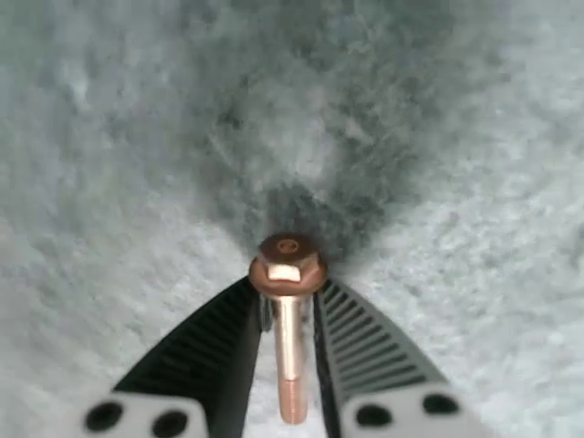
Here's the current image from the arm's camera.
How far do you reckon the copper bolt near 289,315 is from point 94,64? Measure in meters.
0.078 m
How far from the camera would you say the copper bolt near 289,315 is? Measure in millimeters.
112 mm
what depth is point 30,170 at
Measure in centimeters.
11.0 cm
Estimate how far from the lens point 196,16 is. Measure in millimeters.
86 mm
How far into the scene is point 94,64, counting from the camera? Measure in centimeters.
9.3 cm
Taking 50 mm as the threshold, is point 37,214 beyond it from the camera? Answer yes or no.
yes
